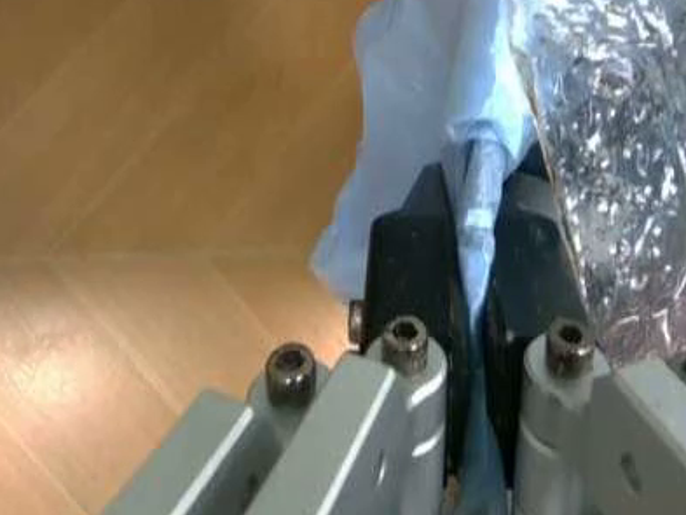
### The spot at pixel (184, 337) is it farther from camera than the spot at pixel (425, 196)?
yes

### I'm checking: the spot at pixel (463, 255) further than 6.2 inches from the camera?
no

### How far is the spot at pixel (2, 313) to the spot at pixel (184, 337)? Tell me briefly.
Around 8.8 inches.

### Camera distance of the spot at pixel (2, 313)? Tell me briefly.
About 30.8 inches.

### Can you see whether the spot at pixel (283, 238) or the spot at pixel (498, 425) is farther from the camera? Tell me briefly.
Probably the spot at pixel (283, 238).

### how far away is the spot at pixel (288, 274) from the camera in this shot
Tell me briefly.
It's 33.8 inches away.

